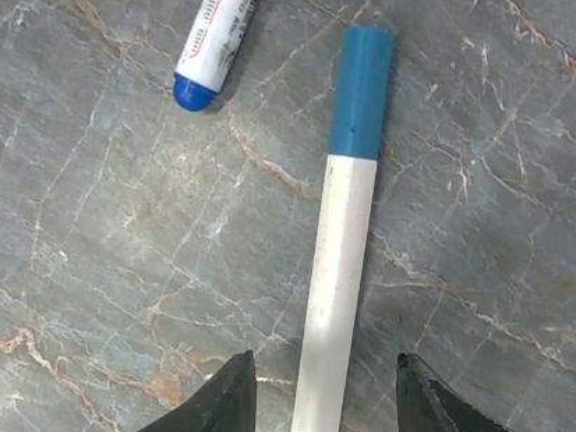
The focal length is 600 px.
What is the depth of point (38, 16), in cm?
15.8
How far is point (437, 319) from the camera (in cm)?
16.3
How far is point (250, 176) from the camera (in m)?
0.16
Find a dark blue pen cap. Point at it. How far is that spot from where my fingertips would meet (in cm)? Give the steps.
Where the fingertips would meet: at (326, 365), depth: about 15.0 cm
Dark blue pen cap: at (367, 52), depth: about 14.2 cm
Forward = object depth - fingertip depth = 14.2 - 15.0 = -0.8 cm
Right of the fingertips: about 1.0 cm
Down from the fingertips: about -7.4 cm
Distance = sqrt(forward^2 + right^2 + down^2) = sqrt((-0.8)^2 + 1.0^2 + (-7.4)^2) = 7.5 cm
